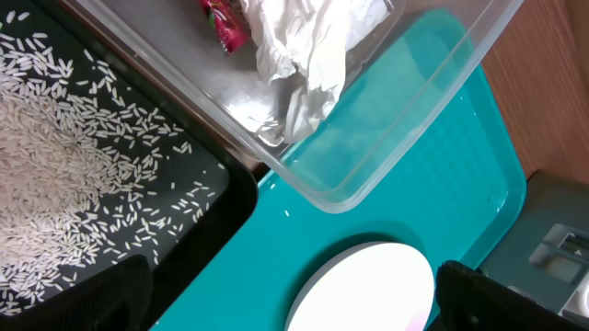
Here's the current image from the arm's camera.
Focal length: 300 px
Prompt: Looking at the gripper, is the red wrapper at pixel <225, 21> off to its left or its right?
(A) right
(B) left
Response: B

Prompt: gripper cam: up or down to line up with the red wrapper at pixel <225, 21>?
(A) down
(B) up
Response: B

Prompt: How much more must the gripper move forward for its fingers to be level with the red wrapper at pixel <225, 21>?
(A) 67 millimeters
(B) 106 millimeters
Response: B

